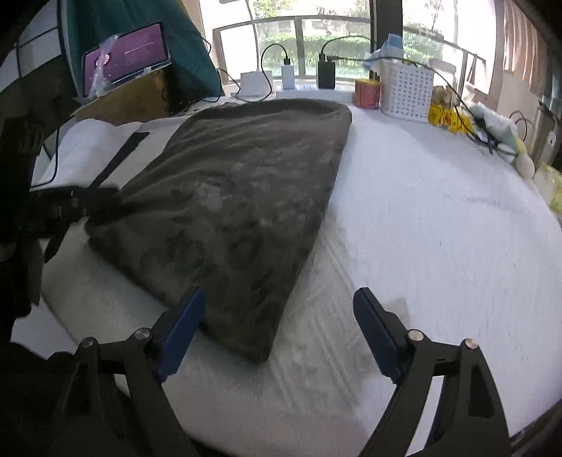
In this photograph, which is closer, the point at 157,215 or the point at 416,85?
the point at 157,215

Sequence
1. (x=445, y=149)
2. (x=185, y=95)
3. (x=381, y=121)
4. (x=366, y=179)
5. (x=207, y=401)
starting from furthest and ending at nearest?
1. (x=185, y=95)
2. (x=381, y=121)
3. (x=445, y=149)
4. (x=366, y=179)
5. (x=207, y=401)

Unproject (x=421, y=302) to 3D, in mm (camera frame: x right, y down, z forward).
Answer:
(97, 47, 119)

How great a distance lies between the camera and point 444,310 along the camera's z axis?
0.110 metres

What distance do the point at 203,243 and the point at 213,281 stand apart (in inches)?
1.25

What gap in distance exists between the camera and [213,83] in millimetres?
461

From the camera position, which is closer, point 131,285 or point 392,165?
point 131,285

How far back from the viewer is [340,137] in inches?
9.25

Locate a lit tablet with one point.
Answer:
(126, 56)

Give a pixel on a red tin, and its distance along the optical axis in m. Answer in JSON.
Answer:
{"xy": [367, 93], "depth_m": 0.334}

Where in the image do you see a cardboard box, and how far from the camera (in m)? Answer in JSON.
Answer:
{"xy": [123, 102], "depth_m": 0.340}

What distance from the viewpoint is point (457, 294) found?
0.115 m

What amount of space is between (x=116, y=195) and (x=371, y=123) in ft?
1.266

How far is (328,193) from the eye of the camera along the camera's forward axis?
7.29 inches

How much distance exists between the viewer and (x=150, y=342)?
0.063 metres

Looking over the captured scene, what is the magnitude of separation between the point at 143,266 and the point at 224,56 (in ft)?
7.071

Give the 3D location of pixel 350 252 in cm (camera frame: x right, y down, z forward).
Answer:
(5.2, 1.5, 15.4)

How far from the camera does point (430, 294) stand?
12.0cm

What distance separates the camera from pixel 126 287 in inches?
5.77

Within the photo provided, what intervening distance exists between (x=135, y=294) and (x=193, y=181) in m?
0.122

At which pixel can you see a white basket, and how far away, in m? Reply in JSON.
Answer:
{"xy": [407, 91], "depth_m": 0.280}
